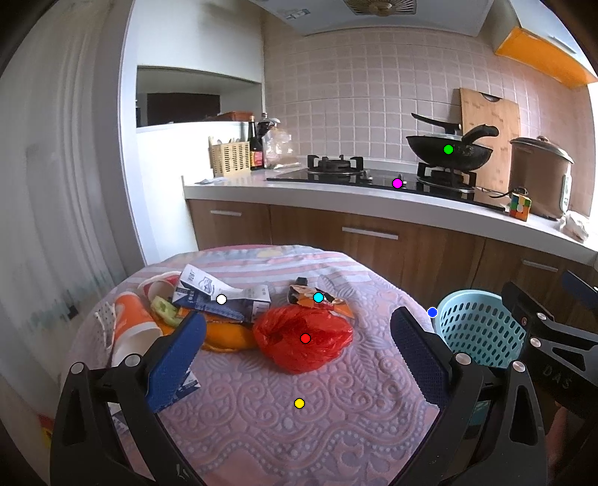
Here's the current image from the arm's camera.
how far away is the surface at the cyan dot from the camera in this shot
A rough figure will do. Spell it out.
two hundred seventy-four millimetres
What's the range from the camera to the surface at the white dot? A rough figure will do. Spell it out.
two hundred eighty-four millimetres
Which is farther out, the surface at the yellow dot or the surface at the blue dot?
the surface at the blue dot
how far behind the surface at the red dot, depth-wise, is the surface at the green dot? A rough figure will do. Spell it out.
two hundred seventy-two millimetres
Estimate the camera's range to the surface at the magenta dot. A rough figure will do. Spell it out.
five hundred eighty-six millimetres
